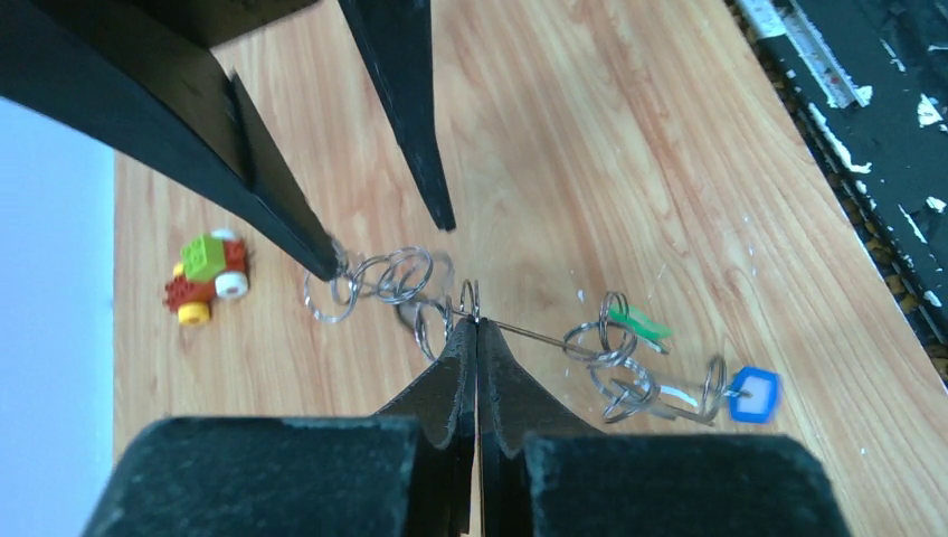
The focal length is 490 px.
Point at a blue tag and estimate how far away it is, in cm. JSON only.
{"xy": [751, 407], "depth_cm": 23.4}
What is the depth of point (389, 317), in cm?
36.6
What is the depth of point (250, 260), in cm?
46.7
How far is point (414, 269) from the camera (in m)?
0.361
